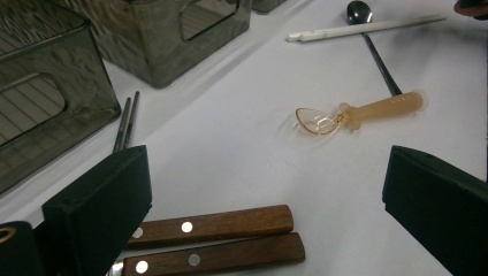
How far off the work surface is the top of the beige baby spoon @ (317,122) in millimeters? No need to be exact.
16
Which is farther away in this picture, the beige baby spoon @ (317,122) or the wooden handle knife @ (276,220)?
beige baby spoon
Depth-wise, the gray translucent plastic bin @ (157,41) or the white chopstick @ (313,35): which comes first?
gray translucent plastic bin
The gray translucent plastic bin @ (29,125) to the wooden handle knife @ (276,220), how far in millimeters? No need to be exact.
196
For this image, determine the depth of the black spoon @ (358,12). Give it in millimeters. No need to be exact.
321
